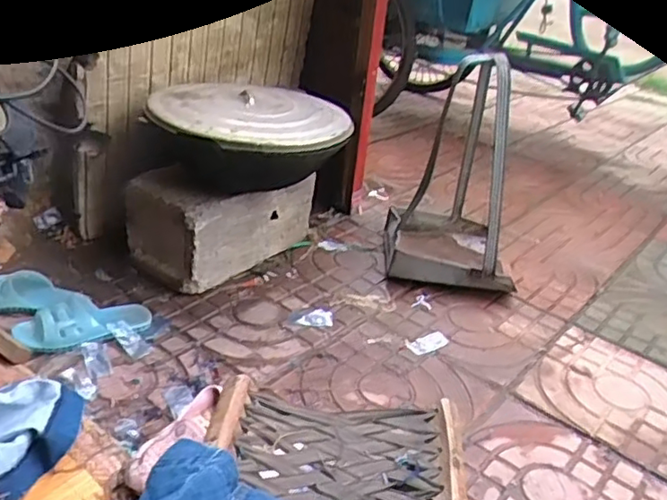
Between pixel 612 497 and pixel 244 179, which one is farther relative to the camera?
pixel 244 179

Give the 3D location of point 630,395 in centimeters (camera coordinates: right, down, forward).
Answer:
(54.3, 26.6, 118.4)

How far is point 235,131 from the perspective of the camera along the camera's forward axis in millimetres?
1103

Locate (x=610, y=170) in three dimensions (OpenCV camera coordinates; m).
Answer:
(0.887, -0.254, 2.076)

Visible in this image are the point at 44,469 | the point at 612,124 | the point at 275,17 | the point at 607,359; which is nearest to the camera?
the point at 44,469

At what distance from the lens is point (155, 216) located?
1.229 meters

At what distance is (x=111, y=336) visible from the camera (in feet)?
3.674

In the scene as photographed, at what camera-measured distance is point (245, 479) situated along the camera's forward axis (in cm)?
55.8

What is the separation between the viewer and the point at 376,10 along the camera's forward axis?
1.353m

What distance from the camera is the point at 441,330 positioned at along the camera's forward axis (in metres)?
1.304

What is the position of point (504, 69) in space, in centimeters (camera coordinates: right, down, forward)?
(31.9, -33.7, 121.0)

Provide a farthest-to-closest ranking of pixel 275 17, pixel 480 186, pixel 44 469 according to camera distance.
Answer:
pixel 480 186
pixel 275 17
pixel 44 469

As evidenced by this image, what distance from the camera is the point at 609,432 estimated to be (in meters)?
1.099

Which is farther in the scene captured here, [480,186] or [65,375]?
[480,186]

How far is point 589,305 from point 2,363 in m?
1.172

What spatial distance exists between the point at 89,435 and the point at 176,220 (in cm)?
42.9

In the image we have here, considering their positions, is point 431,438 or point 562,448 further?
point 562,448

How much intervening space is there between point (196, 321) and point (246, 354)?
0.434 ft

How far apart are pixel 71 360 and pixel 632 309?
1142 millimetres

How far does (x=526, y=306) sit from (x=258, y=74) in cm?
79.7

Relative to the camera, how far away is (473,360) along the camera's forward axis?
1.221 meters

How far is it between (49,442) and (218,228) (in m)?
0.516

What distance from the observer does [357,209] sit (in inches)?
65.79
